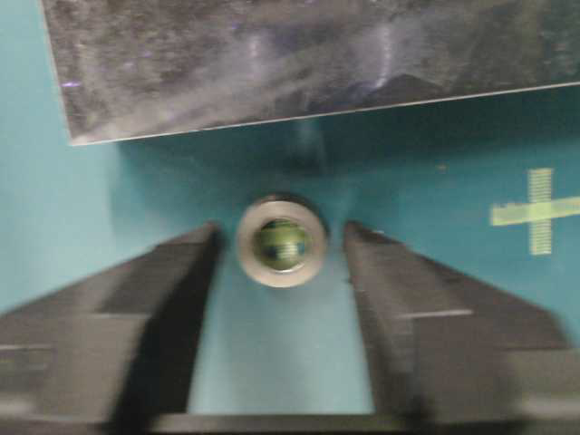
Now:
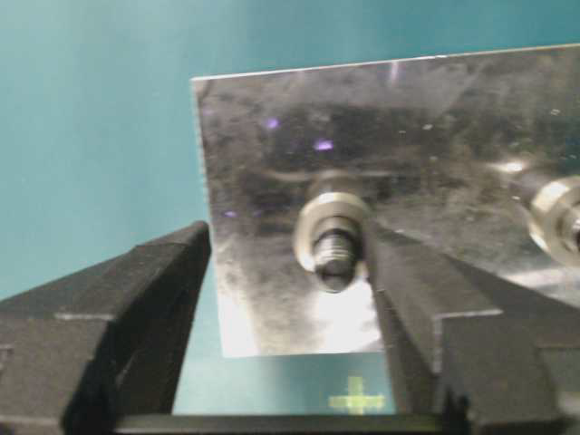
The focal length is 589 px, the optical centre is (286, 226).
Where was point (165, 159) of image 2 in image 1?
out of view
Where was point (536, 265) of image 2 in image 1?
out of view
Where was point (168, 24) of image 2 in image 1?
out of view
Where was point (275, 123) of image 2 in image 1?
out of view
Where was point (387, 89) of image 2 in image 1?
out of view
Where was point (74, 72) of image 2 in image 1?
out of view
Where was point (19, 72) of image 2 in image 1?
out of view
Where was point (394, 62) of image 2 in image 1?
out of view
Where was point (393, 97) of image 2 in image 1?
out of view
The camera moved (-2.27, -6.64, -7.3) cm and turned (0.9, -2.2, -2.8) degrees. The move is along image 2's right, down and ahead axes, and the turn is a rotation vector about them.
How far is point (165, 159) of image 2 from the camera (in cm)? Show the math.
In image 1: out of view, so can't triangulate
Depth ≈ 22.2 cm
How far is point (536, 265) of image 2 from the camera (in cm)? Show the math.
In image 1: out of view, so can't triangulate
Depth ≈ 19.4 cm
